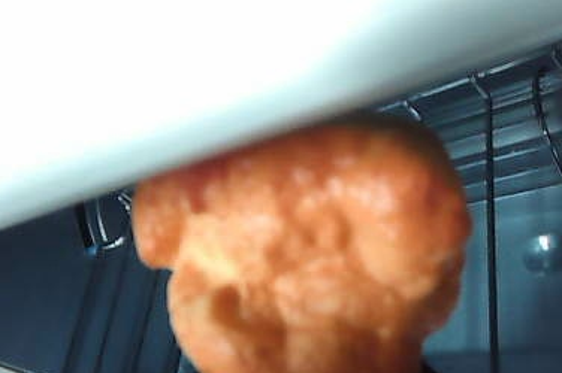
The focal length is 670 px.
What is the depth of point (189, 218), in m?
0.08
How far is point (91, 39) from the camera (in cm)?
7.3
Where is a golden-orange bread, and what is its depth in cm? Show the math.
Position in the image: (310, 243)
Endpoints: (177, 334), (466, 241)
Apparent span = sqrt((466 - 177)^2 + (334 - 241)^2) = 304 px
Physical span: about 3.7 cm
Distance = focal length * physical span / apparent span = 670 * 3.7 / 304 = 8.2 cm
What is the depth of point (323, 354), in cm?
7.9
